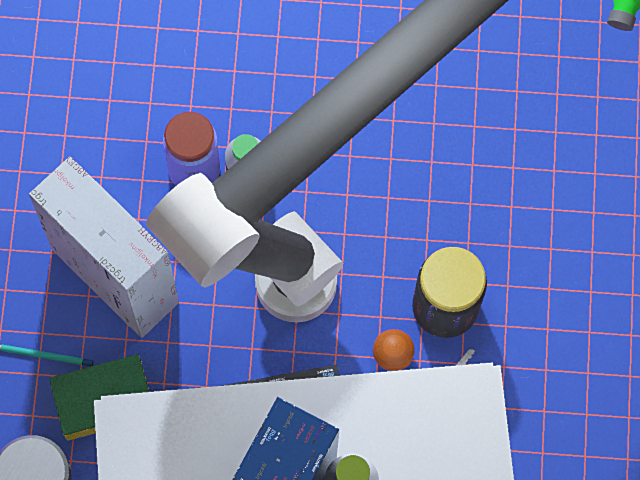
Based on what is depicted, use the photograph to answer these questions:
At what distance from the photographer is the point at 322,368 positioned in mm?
2219

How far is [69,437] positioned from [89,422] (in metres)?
0.035

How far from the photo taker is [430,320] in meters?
2.263

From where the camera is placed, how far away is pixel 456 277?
2209 mm

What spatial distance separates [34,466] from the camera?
223.7 cm

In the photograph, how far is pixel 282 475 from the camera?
1760 mm

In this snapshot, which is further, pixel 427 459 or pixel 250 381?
pixel 250 381

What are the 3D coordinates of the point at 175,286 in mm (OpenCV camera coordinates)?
(-162, 52, 2258)

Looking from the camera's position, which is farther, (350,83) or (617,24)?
(617,24)

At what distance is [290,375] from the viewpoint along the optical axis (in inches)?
87.25

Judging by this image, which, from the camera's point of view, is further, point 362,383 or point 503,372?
point 503,372

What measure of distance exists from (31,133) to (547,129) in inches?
24.04

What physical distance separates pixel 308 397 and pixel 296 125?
26.7cm

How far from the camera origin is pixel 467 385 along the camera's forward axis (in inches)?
76.87

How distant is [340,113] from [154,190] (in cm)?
52.5

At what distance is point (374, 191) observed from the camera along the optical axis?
2.369 m

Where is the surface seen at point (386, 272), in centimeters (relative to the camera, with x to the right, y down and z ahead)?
(7.7, 3.8, 234.1)
